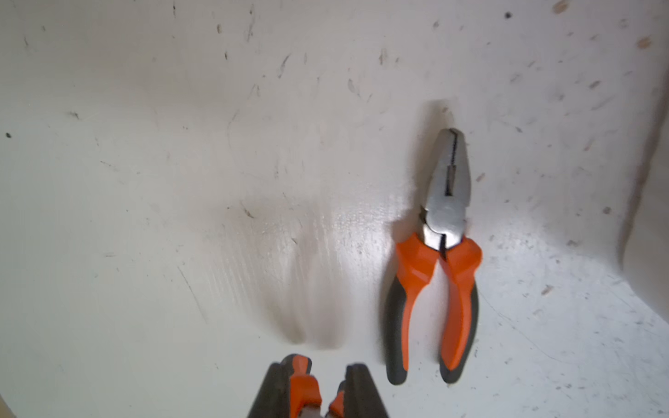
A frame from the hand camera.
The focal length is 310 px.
- Is the camera more than 18 centimeters away from the held orange pliers at (x=300, y=389)? Answer yes or no.
- no
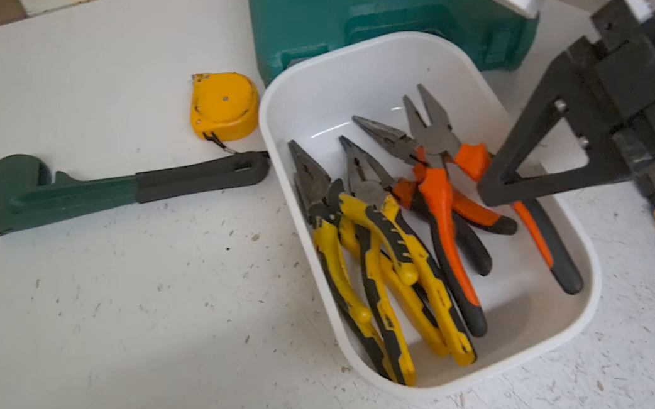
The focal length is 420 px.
- Is the camera more than 50 centimeters away from the bench at (x=70, y=381)? Answer yes or no.
- no
